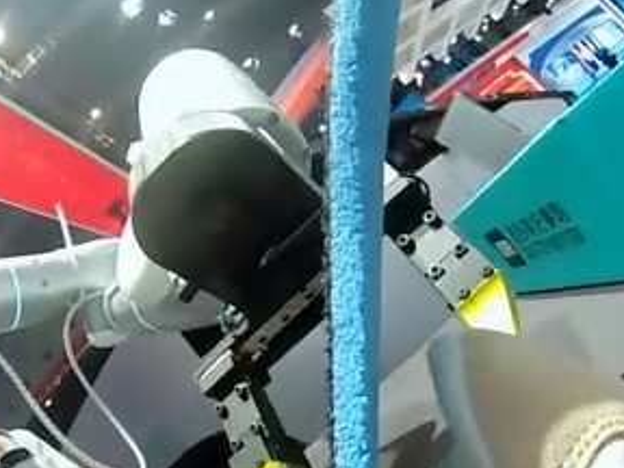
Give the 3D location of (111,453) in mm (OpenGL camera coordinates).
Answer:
(-1294, -1298, -2435)

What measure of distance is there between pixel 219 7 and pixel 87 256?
6282 mm

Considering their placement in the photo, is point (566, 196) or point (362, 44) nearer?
point (362, 44)

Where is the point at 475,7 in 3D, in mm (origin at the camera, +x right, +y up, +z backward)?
(2829, 4318, -7409)

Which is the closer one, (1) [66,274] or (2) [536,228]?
(2) [536,228]

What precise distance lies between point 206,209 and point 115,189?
707.7 cm

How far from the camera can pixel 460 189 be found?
2561 mm

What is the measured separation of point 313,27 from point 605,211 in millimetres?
7618

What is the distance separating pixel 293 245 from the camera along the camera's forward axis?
0.20m

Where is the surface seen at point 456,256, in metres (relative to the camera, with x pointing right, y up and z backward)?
(0.051, -0.007, -0.158)

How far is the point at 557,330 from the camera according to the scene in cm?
36.7

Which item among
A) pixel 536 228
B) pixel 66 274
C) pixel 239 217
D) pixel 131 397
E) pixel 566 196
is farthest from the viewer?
pixel 131 397

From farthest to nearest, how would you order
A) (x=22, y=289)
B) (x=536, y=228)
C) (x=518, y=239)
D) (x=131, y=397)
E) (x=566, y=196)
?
(x=131, y=397)
(x=22, y=289)
(x=518, y=239)
(x=536, y=228)
(x=566, y=196)

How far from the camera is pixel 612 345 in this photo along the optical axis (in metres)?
0.26

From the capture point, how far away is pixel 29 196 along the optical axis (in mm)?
5451

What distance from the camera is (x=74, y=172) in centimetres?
588.3

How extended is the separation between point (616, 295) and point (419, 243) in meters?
0.26

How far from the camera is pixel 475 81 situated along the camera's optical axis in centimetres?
729.0

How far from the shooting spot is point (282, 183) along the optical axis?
18.6cm

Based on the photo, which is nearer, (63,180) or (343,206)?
(343,206)

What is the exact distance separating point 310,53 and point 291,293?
24.855ft

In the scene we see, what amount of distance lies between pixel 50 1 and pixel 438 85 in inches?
244.11

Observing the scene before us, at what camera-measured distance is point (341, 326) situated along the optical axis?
0.07 metres
